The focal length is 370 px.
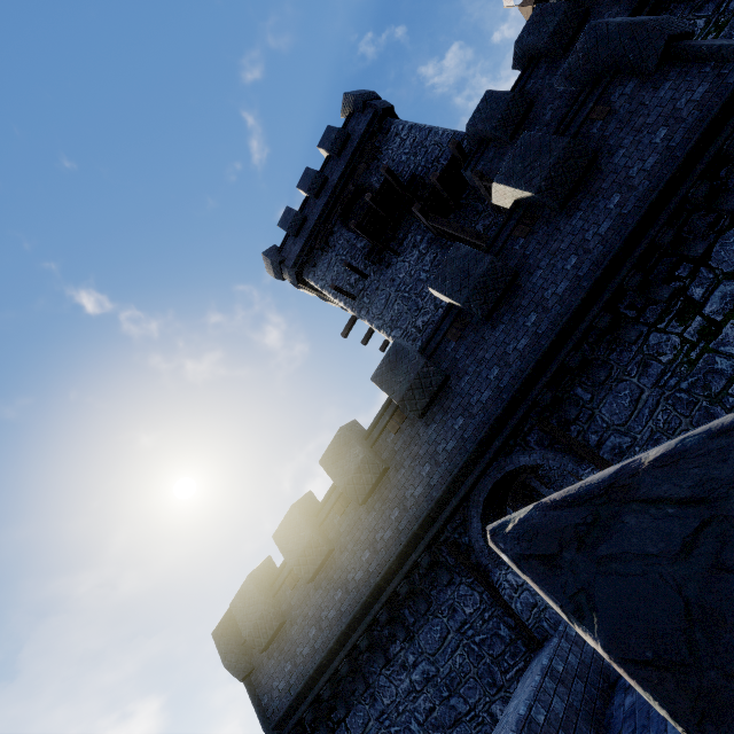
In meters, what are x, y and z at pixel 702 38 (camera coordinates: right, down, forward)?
(9.48, -9.29, 10.38)

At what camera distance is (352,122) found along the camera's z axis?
20797mm

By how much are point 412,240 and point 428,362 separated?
9907 mm

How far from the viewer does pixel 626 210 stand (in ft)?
25.6

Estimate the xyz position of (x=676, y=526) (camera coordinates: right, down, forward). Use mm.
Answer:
(843, 436, 1001)

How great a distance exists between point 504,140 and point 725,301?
29.9ft

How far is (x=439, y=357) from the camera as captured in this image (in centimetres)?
980

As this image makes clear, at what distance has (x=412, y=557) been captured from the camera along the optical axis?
9.31m

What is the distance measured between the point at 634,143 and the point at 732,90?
160cm

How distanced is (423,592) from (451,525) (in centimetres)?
188

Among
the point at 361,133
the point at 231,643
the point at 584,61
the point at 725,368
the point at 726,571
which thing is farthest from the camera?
the point at 361,133

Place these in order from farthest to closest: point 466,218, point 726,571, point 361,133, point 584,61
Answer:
point 361,133 > point 466,218 > point 584,61 > point 726,571

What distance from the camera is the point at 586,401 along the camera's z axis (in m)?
8.03

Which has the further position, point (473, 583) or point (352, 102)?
point (352, 102)

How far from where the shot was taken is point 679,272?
7480mm

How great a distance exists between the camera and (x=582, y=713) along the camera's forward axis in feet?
18.4

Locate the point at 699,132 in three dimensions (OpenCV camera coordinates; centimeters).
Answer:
(657, -464, 726)

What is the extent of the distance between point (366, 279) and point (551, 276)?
11.3 metres

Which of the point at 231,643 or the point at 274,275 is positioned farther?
the point at 274,275

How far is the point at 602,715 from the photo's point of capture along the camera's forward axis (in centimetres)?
584

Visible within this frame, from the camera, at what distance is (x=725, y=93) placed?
7.14 meters

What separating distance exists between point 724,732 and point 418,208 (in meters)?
15.5

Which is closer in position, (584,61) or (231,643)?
(584,61)
